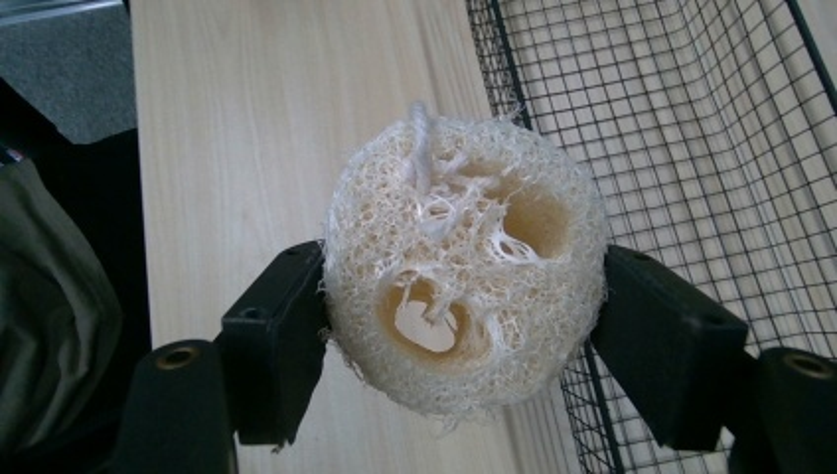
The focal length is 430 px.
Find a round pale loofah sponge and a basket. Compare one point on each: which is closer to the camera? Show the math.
Round pale loofah sponge: pixel (462, 279), depth ≈ 7.1 cm
Basket: pixel (676, 89), depth ≈ 28.9 cm
Compare the depths: 7.1 < 28.9
Closer to the camera: round pale loofah sponge
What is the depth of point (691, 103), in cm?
28.6
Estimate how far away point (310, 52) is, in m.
0.31
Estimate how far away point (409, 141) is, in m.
0.07
